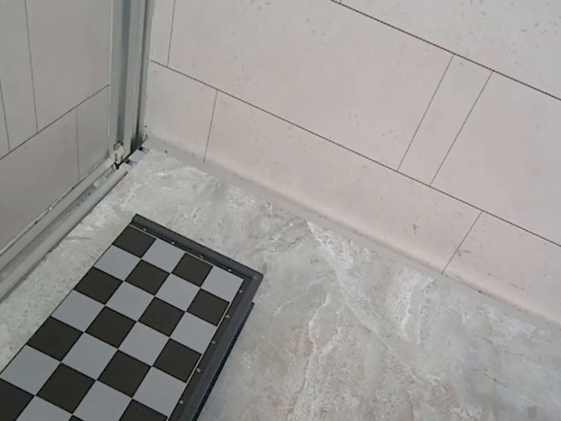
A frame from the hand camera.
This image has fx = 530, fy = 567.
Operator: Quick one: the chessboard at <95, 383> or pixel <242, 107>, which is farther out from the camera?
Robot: pixel <242, 107>
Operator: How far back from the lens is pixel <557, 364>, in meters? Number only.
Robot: 0.49
